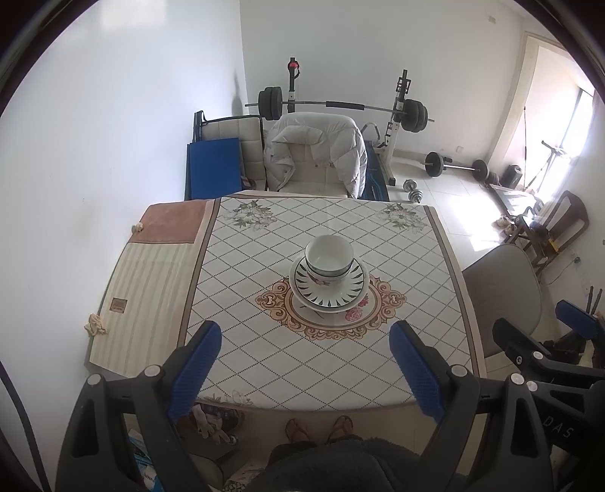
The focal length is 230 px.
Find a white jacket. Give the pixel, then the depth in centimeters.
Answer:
(316, 151), 120.3 centimeters

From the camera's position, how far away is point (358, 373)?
1.610 feet

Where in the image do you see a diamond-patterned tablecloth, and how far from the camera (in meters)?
[265, 341], 0.538 meters

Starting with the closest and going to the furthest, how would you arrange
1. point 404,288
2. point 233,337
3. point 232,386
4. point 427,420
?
1. point 232,386
2. point 233,337
3. point 404,288
4. point 427,420

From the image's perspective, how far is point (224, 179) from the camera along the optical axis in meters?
1.185

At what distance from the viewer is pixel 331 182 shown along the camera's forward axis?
1.339m

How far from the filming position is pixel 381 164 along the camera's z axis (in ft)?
7.192

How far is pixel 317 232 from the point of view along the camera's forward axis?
0.739m

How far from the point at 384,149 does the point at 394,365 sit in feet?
7.477

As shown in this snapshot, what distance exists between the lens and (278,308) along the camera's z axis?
59.0 centimetres

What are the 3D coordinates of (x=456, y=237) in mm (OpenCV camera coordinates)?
(1323, -179, 1696)

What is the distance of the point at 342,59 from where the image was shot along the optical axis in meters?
1.561

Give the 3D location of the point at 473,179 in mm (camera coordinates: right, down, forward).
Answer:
(2185, -1004, 2290)

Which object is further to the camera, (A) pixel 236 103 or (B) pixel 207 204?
(A) pixel 236 103

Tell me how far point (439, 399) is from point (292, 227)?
27.91 inches

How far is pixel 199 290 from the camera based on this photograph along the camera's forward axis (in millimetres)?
614

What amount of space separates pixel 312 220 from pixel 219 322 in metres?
0.437

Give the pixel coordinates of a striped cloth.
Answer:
(148,295)

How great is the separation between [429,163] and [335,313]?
7.812 feet
